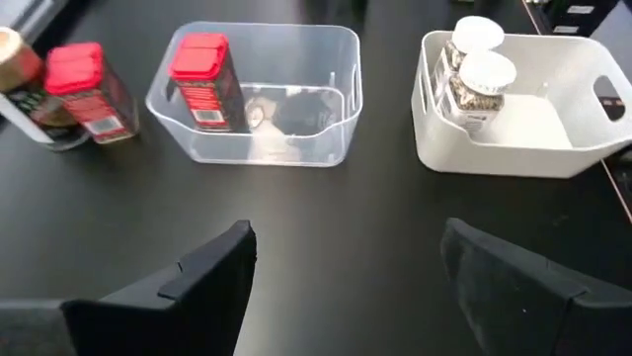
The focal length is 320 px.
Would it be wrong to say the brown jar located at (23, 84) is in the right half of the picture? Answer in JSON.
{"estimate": "yes"}
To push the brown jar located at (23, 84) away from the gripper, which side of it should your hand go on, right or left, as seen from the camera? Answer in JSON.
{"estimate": "right"}
